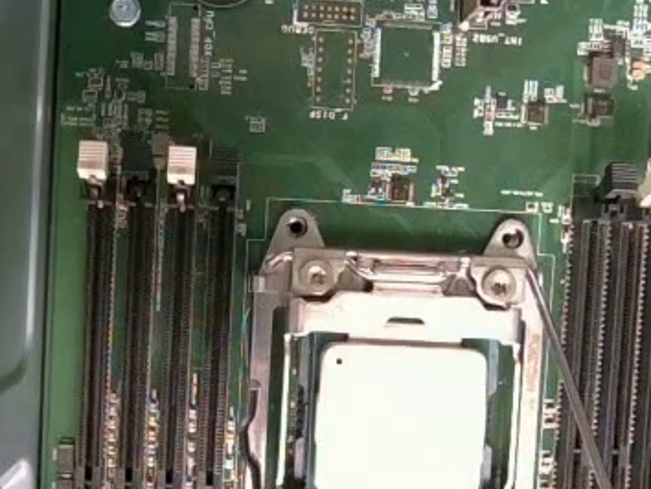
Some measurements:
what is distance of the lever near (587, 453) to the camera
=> 19.0 centimetres
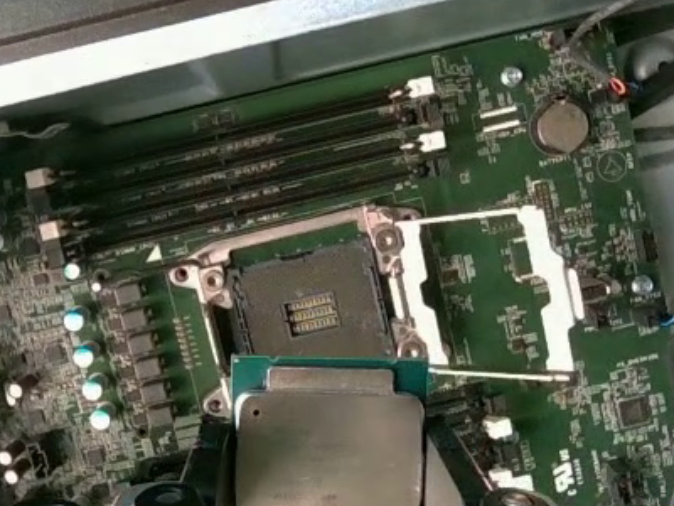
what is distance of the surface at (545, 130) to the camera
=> 26.6 centimetres
